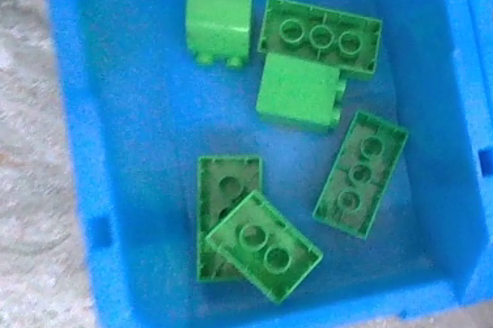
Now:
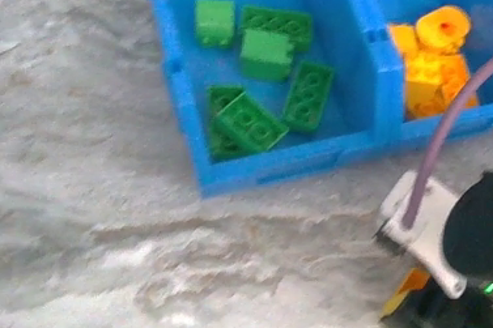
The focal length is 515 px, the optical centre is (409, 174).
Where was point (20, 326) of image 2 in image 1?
out of view
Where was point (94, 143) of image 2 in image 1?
[39, 250]
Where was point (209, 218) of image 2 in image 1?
out of view
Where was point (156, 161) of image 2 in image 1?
hidden
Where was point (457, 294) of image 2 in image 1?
out of view
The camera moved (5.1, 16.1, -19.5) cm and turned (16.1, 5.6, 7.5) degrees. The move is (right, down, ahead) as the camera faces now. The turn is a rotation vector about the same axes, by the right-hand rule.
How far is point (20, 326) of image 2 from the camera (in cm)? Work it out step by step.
In image 1: out of view, so can't triangulate
Estimated depth ≈ 35.6 cm
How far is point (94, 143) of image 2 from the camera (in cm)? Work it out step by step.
In image 1: (39, 250)
Lens distortion: too large to triangulate
Estimated depth ≈ 41.6 cm
